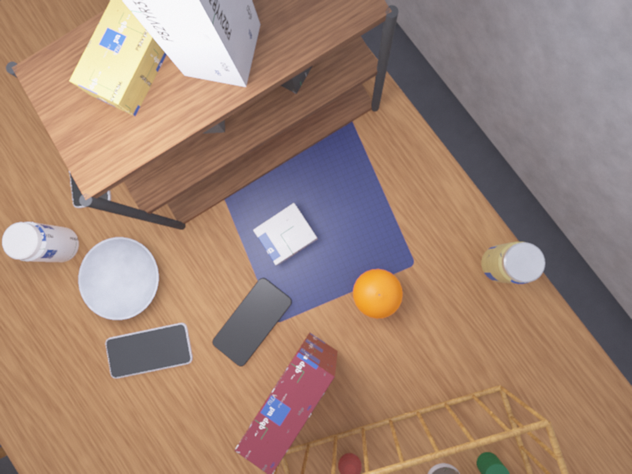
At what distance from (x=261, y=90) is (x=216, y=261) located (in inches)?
15.56

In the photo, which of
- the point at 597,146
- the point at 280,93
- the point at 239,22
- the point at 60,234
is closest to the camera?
the point at 239,22

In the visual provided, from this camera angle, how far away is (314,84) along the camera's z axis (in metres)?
0.69

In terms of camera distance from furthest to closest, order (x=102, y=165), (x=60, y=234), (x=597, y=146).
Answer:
(x=597, y=146) > (x=60, y=234) > (x=102, y=165)

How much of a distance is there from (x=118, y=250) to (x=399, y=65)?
109.3 centimetres

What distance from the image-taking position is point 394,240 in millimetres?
834

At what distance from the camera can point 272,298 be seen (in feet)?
2.73

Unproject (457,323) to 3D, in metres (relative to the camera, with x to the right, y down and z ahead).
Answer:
(0.245, 0.149, 0.818)

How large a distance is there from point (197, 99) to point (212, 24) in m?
0.15

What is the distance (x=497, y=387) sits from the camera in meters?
0.80

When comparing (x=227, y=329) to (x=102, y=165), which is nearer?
(x=102, y=165)

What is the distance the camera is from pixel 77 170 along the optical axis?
547mm

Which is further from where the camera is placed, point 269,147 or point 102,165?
point 269,147

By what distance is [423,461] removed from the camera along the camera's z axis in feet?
2.03

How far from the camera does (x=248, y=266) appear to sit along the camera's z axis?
0.85 meters

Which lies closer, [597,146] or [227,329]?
[227,329]

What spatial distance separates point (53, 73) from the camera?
557mm

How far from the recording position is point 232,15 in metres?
0.45

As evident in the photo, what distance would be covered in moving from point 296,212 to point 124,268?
33.1cm

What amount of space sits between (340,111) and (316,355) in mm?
430

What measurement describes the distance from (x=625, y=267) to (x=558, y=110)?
0.50 metres

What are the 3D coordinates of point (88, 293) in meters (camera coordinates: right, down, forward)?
(-0.400, 0.100, 0.834)

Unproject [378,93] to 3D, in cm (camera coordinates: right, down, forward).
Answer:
(10.2, -23.2, 76.6)
